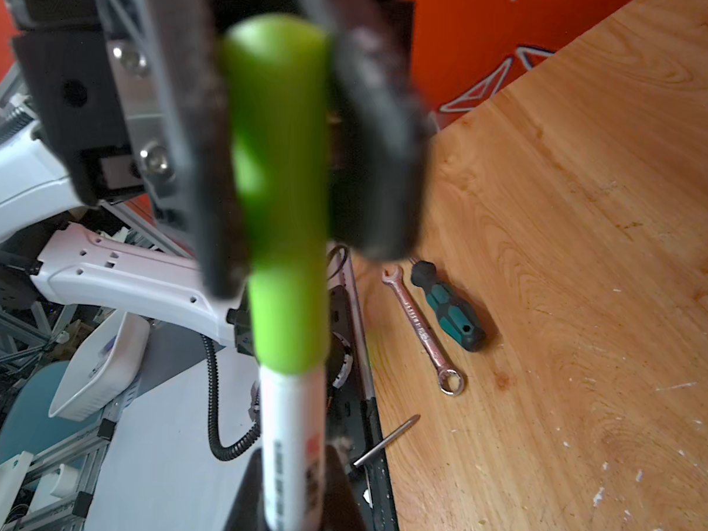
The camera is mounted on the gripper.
distance from camera to the white pen near 288,480? 6.3 centimeters
Camera-to-spot at 502,407 range? 34.6 centimeters
Does the spot at 146,341 lie beyond 130 centimeters of the camera? No
Now find how far the white pen near 288,480 is from the spot at 146,341. 78.8 centimeters
